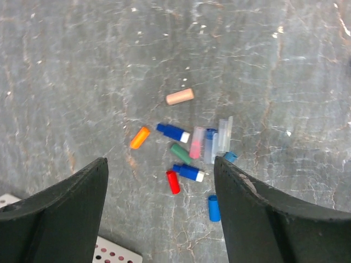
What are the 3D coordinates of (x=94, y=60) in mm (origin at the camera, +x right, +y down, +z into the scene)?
(-105, -92, 301)

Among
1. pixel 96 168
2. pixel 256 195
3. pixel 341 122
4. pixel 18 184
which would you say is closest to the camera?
pixel 256 195

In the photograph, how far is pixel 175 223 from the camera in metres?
0.338

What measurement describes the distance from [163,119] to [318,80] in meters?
0.172

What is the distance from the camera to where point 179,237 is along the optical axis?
34.3 centimetres

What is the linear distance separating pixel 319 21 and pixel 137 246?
0.372 m

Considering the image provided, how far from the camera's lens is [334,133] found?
260 millimetres

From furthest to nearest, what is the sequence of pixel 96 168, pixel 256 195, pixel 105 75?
pixel 105 75
pixel 96 168
pixel 256 195

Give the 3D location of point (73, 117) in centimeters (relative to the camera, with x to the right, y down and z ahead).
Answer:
(-14.5, -2.0, 33.0)

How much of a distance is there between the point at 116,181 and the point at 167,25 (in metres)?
0.221

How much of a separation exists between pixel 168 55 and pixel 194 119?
0.267 ft

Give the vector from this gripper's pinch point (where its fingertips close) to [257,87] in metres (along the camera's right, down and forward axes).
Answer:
(0.100, -0.067, 0.116)

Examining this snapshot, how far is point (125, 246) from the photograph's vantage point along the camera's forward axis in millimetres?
372

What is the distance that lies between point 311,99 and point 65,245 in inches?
10.38

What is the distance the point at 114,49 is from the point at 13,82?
0.572 ft

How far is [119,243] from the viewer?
373 mm

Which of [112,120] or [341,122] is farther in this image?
[112,120]

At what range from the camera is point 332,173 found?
10.68 inches

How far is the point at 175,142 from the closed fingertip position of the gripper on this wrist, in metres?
0.156

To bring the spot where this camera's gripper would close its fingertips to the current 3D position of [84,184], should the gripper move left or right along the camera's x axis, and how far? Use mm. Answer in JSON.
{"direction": "left", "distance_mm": 30}

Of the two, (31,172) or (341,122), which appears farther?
(31,172)

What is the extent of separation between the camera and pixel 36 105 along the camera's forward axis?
1.116 ft

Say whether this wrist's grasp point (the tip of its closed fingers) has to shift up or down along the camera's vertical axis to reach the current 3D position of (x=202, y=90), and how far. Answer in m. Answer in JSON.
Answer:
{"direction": "up", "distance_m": 0.067}

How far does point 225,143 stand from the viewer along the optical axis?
282 millimetres

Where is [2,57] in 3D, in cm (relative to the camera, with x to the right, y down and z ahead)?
(-25.3, -10.9, 33.2)

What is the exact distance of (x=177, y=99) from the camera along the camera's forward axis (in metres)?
0.281
